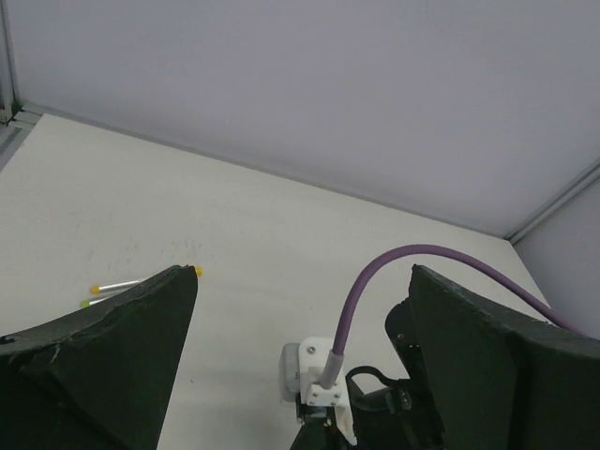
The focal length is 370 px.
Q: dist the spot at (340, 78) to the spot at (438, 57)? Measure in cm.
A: approximately 17.3 cm
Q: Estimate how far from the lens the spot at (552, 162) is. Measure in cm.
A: approximately 84.1 cm
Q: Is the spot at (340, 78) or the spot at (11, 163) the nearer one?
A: the spot at (11, 163)
